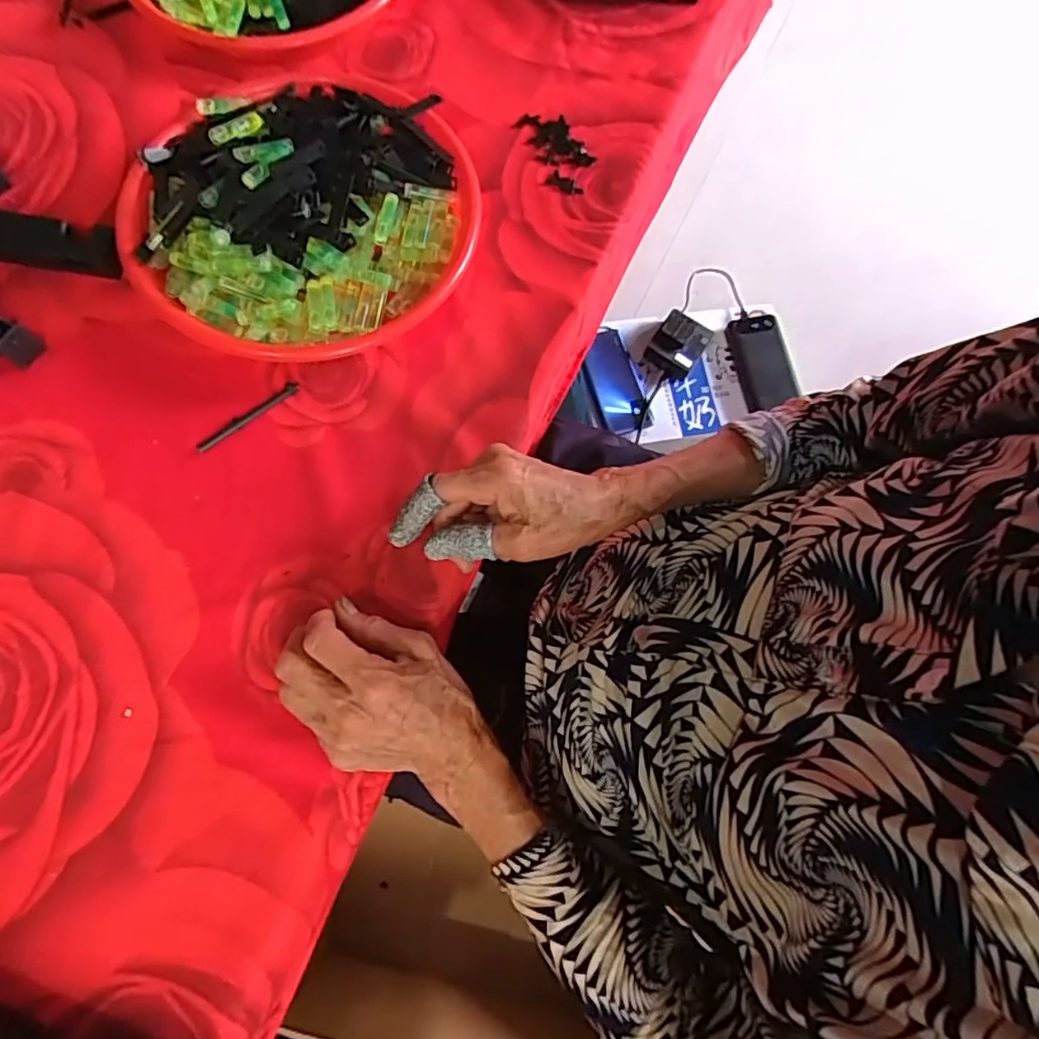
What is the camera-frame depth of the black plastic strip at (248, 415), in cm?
43.1
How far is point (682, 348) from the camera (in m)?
0.87
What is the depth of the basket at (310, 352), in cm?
44.1
